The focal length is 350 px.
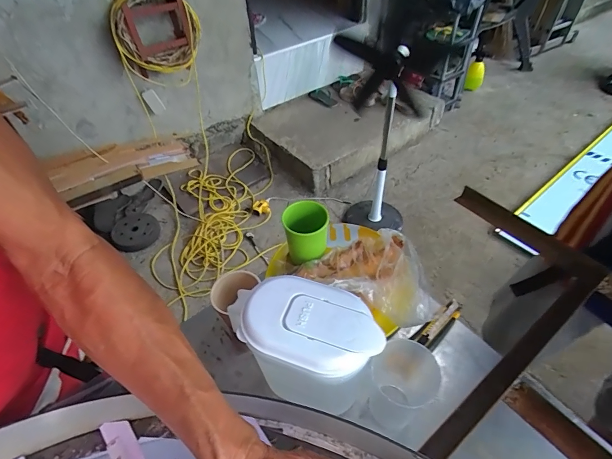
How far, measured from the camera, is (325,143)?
1.825 m

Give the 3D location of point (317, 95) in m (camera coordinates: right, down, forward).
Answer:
(0.069, -0.842, 2.210)

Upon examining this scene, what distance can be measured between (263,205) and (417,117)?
3.404 feet

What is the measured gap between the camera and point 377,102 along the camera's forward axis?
7.118ft

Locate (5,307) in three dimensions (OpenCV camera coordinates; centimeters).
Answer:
(-26.6, 6.9, 31.0)

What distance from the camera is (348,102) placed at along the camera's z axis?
6.681 ft

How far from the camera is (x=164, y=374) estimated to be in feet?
0.918

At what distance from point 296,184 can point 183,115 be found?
0.672m

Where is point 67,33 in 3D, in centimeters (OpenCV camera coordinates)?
(-95.2, -78.1, 140.1)

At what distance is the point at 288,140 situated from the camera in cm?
196.1

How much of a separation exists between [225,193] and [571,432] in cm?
169.5

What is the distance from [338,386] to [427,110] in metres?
1.964

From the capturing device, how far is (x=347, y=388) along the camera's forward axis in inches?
19.36

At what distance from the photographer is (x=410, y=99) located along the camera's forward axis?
6.339ft

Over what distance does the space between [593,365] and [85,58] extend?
2262mm

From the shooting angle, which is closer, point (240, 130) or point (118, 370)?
point (118, 370)

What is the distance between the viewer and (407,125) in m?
2.067

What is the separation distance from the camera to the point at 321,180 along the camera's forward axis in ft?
6.075

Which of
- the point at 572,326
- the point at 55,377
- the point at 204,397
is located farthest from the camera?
the point at 572,326

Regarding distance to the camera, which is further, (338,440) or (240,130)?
(240,130)

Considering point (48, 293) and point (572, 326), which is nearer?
point (48, 293)

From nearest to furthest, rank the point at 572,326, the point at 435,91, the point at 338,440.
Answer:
the point at 338,440 → the point at 572,326 → the point at 435,91

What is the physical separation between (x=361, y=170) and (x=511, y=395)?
1.440 m
